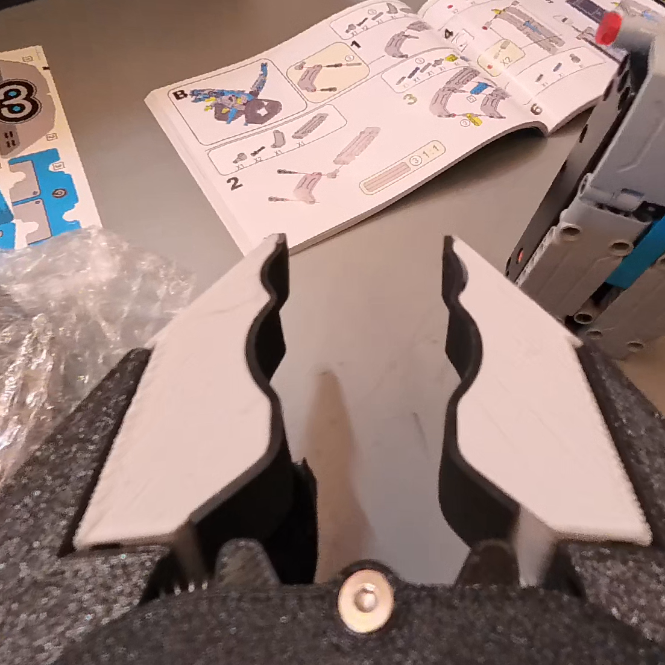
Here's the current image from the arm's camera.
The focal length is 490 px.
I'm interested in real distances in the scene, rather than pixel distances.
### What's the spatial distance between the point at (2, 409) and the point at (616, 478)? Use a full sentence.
Measured point to point, the point at (2, 409) and the point at (616, 478) are 13.5 centimetres apart.

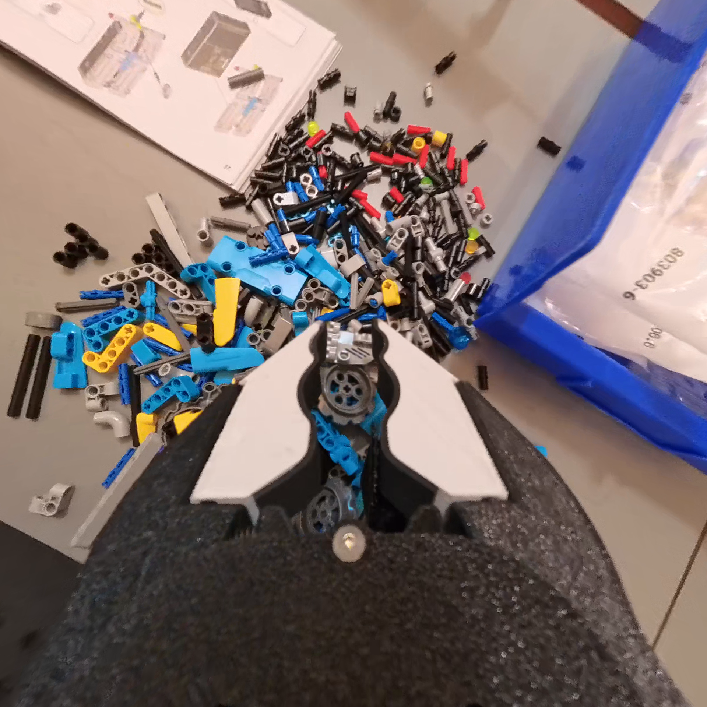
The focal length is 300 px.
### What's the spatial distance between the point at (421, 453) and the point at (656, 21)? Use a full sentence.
Measured point to point, the point at (421, 453) and the point at (656, 21) are 31.5 centimetres apart.

